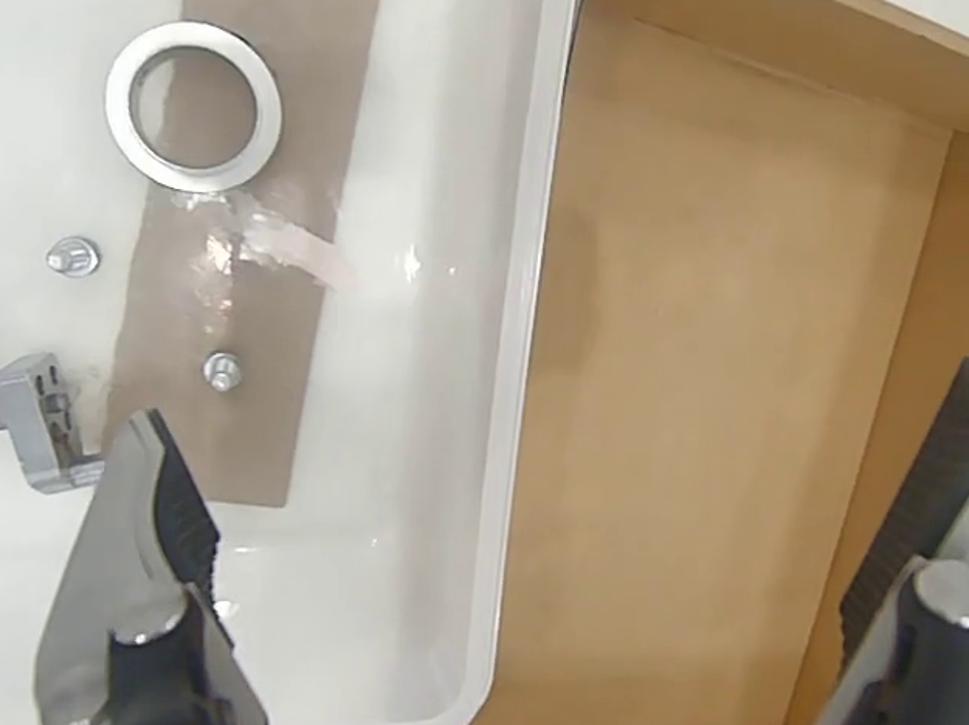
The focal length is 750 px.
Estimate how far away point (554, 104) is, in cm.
18.4
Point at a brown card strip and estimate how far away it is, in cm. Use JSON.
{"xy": [267, 202], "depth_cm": 24.7}
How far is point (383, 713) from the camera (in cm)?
20.4
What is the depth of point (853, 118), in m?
0.31
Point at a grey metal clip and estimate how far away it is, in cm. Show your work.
Position in the image: (37, 414)
Endpoints: (9, 363), (66, 490)
Size in the image = √((66 − 9)² + (490 − 363)²) = 139 px
Actual size ≈ 4.2 cm
Distance from the camera = focal length × actual size / size in the image = 750 × 4.2 / 139 = 22.7 cm
